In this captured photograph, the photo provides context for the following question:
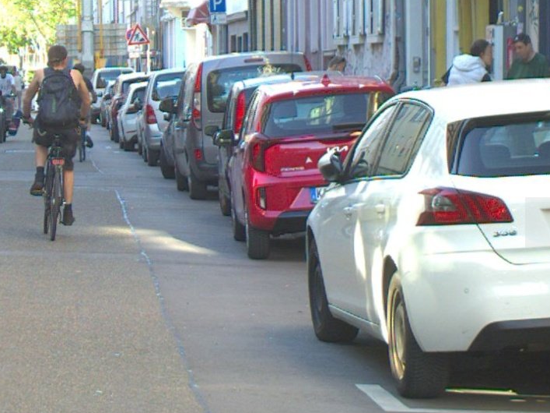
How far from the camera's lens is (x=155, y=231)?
82.8ft

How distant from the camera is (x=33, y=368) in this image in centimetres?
1339

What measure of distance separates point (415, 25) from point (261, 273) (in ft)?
73.2

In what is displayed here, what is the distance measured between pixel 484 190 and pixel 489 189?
29 millimetres

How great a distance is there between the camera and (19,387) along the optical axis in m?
12.7

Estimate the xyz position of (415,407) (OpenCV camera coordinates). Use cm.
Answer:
(65, 92, 1250)

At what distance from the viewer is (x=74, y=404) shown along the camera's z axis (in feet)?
39.7

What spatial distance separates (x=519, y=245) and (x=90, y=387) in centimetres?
215

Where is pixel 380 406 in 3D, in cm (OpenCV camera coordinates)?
(48, 92, 1243)

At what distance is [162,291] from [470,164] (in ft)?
19.6

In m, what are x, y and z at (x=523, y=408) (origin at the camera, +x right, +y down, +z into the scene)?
(1.16, 0.94, 12.65)

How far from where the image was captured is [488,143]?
40.9ft

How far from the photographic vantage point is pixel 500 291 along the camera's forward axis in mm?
12238

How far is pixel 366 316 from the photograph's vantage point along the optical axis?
14.8 metres

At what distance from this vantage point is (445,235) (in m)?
12.5

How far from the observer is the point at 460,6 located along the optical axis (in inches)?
1453

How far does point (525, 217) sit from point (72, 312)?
4840mm
